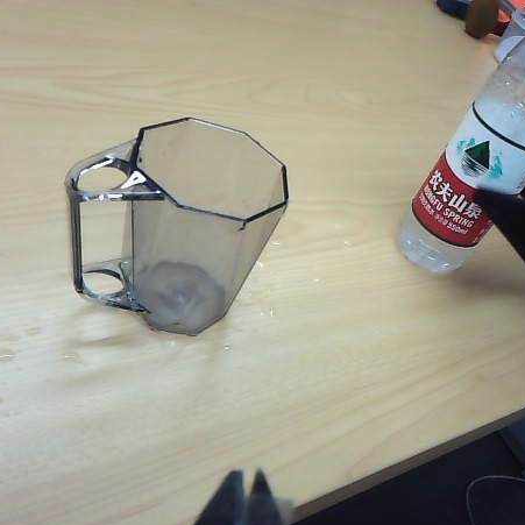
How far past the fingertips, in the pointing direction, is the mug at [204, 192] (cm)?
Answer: 22.2 cm or so.
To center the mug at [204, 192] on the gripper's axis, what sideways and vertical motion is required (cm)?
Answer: Shift 4.7 cm left and 2.3 cm down.
